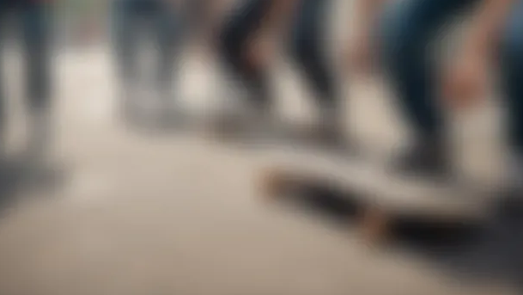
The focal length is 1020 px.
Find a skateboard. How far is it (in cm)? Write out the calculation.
Pixel: (375, 194)
Edge pixels: (260, 170), (487, 218)
Span in the image = √((487 - 260)² + (218 - 170)²) = 232 px
Real span ≈ 67.4 cm
Depth = focal length × real span / span in the image = 1020 × 67.4 / 232 = 296.3 cm
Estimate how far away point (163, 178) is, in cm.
296.1
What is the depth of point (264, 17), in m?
3.021
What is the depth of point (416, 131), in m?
2.972
